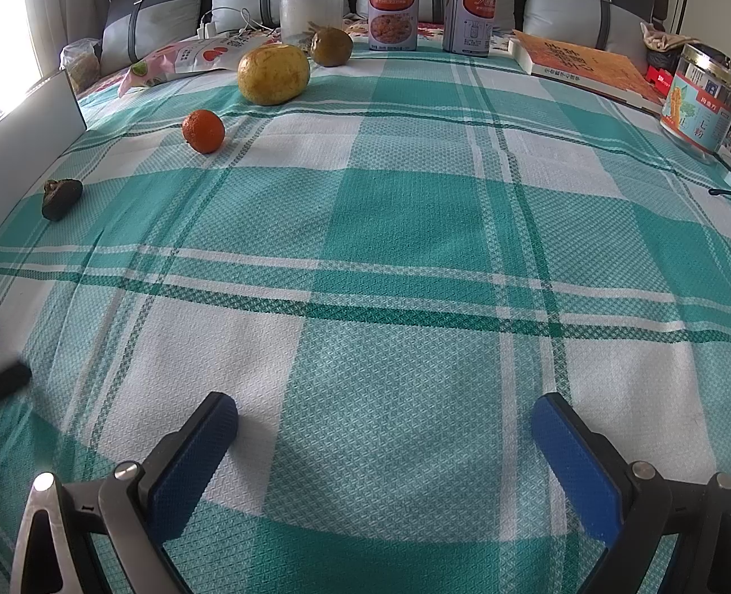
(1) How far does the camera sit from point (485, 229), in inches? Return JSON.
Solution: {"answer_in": 6.2}
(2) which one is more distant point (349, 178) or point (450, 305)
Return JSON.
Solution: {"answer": "point (349, 178)"}
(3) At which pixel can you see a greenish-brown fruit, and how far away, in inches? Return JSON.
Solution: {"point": [330, 47], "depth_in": 11.8}
